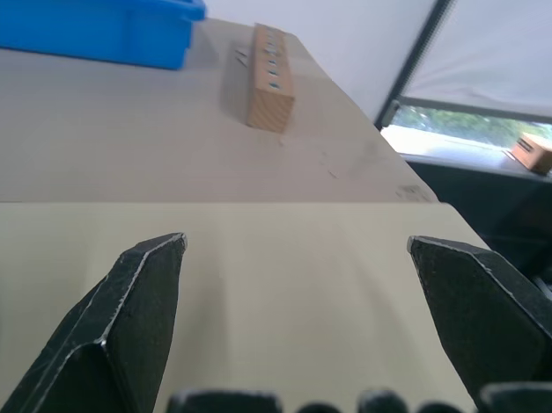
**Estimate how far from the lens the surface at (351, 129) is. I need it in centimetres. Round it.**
~36 centimetres.

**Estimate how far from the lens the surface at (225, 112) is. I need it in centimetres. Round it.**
~31 centimetres.

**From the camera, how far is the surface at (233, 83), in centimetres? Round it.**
~36 centimetres.

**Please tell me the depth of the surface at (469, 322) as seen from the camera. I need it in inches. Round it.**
~3 inches.

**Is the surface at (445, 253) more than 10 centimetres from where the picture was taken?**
No.

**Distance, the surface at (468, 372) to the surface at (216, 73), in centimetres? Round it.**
~36 centimetres.

